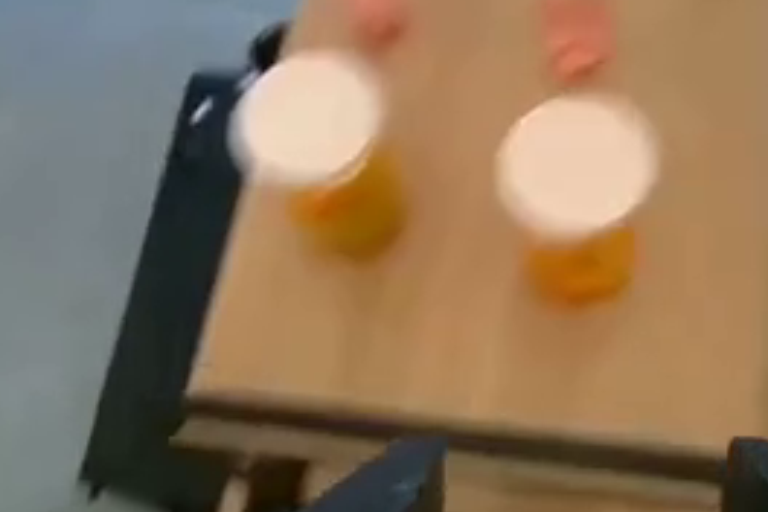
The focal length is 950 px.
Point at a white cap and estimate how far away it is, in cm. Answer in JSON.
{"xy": [574, 164], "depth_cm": 29.2}
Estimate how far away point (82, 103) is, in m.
1.580
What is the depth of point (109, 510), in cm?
128.1
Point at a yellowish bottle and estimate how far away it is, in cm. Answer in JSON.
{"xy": [309, 109], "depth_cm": 30.9}
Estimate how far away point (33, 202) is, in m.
1.503
